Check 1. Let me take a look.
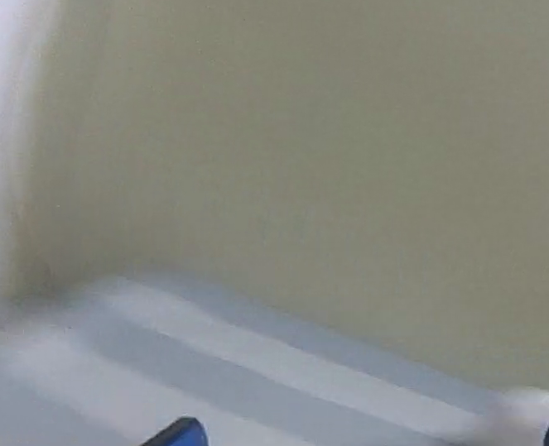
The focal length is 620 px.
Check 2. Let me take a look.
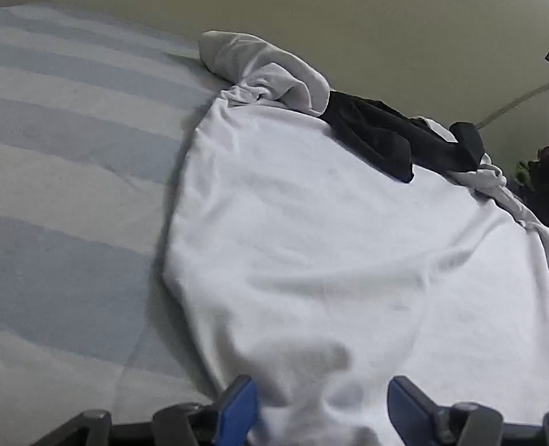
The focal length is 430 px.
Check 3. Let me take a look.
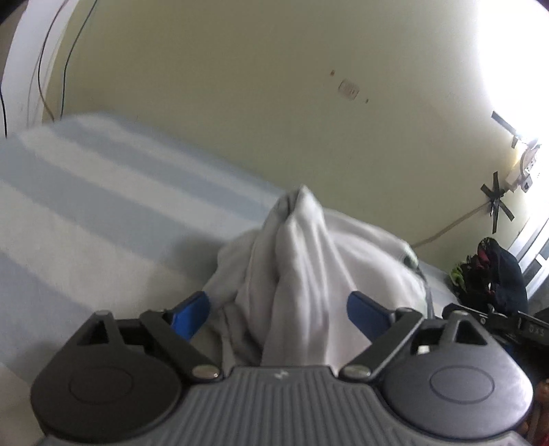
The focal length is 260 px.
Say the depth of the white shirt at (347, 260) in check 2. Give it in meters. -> 0.252m
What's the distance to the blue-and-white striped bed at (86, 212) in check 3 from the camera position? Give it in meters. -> 0.174m
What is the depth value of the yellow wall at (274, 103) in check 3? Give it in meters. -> 0.367m
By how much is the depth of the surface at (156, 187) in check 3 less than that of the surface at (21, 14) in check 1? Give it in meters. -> 0.220m
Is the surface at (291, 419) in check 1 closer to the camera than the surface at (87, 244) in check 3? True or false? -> false
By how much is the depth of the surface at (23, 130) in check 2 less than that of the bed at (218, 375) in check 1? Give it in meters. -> 0.159m
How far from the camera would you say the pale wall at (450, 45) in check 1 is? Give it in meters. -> 0.454m
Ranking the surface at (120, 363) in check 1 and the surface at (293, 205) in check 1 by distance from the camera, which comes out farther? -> the surface at (293, 205) in check 1
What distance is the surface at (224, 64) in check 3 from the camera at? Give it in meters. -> 0.325m
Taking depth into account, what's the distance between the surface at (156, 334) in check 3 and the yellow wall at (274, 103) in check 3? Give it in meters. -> 0.382m
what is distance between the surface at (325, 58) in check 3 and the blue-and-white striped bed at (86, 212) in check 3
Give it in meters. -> 0.384m
